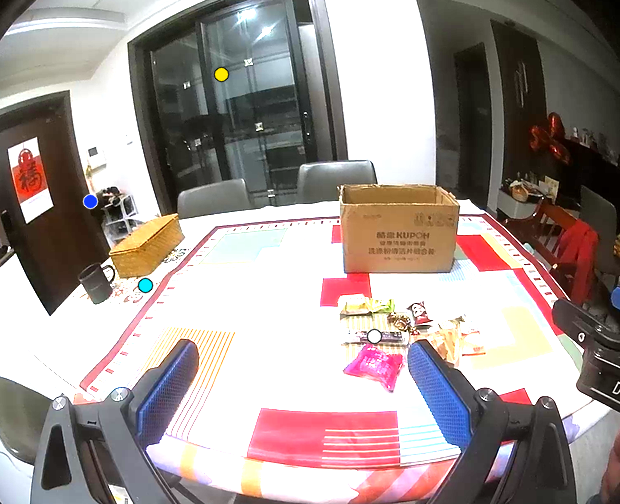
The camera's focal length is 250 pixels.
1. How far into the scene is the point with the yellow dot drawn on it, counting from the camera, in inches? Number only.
55.5
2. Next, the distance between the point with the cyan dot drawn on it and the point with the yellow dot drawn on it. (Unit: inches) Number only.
63.2
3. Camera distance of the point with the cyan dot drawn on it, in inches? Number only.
23.1
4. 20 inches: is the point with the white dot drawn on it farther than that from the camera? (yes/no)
no
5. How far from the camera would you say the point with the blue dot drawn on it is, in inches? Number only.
62.2
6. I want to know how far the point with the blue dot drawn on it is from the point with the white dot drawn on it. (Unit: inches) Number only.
96.2
